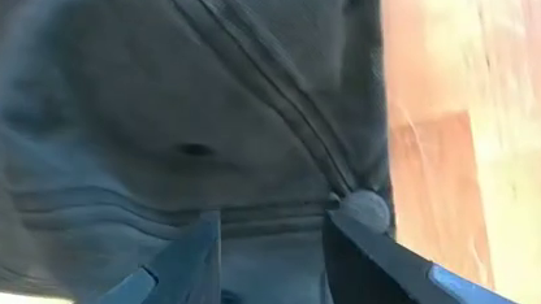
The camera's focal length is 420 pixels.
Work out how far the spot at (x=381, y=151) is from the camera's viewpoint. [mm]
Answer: 158 millimeters.
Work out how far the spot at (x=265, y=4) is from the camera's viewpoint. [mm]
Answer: 144 millimeters.
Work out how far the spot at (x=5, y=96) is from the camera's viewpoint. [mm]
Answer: 169 millimeters.
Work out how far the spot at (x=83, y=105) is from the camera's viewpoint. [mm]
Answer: 169 millimeters.
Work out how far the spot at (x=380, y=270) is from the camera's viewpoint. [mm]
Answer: 75 millimeters.
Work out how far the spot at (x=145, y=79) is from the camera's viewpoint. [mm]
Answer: 160 millimeters.
